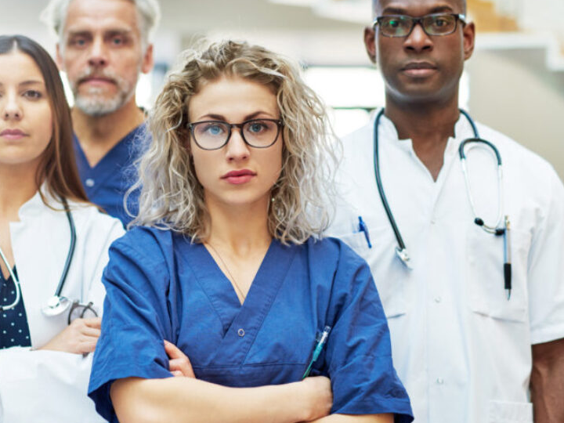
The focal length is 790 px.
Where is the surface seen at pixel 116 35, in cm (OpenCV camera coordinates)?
(-43, -46, 205)

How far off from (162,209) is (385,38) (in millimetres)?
589

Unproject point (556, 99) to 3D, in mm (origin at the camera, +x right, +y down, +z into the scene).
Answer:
(2239, -918, 6681)

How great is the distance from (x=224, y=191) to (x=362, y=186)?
0.41 metres

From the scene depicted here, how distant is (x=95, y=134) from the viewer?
2.10 meters

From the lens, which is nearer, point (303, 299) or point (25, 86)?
point (303, 299)

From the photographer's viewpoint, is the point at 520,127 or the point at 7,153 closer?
the point at 7,153

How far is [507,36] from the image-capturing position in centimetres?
575

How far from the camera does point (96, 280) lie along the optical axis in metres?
1.53

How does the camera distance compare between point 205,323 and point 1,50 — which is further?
point 1,50

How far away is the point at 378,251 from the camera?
1531mm

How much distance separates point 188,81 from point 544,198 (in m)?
0.75

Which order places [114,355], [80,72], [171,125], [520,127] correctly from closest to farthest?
1. [114,355]
2. [171,125]
3. [80,72]
4. [520,127]

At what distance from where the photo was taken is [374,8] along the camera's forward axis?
168 cm

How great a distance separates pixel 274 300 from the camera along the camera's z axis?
1286 millimetres

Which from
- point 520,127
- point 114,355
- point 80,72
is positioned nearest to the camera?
point 114,355

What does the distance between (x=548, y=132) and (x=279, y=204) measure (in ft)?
19.7

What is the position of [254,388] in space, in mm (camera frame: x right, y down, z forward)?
(-42, 265, 1180)

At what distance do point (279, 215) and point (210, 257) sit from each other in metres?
0.15

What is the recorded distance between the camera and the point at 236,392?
3.80 feet

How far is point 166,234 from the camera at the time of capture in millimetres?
1322

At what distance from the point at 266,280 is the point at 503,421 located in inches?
22.2

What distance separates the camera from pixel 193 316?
125 centimetres
